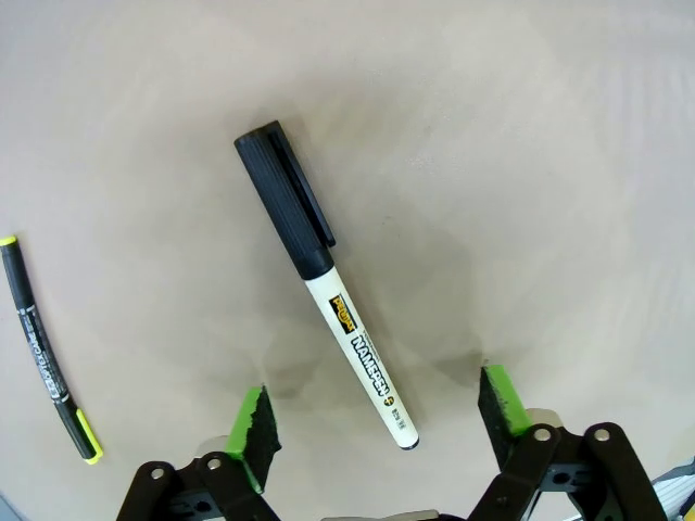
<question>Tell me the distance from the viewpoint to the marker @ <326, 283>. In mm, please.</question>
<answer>135 millimeters</answer>
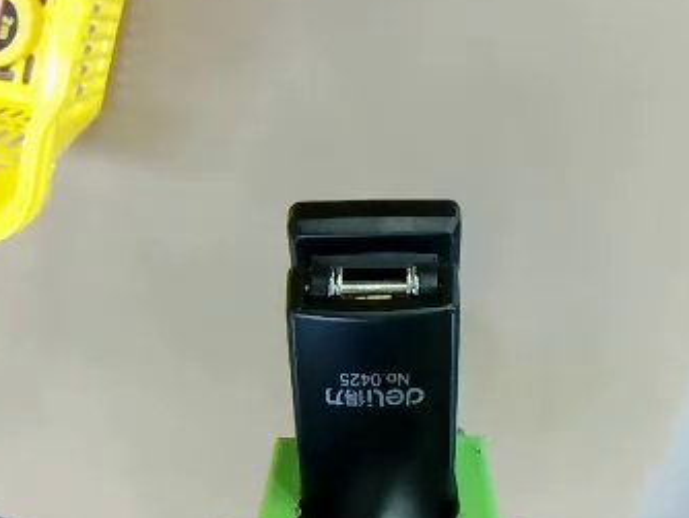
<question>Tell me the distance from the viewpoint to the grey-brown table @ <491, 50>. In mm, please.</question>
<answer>444 millimeters</answer>
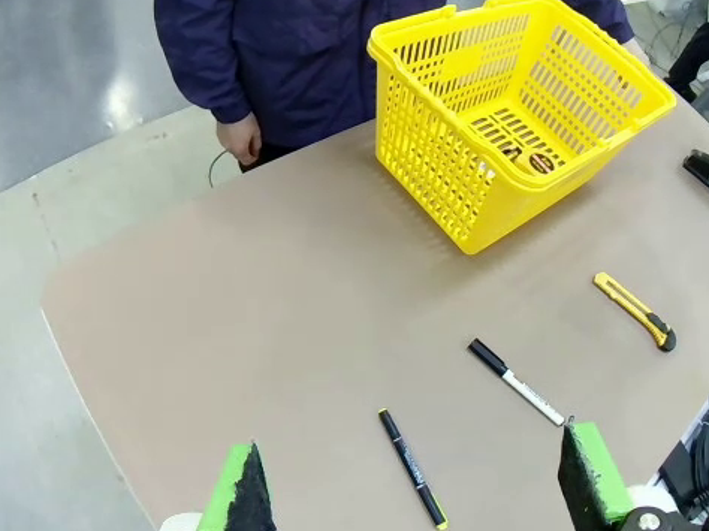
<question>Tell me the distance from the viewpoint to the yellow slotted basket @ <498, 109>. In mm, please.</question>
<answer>806 millimeters</answer>
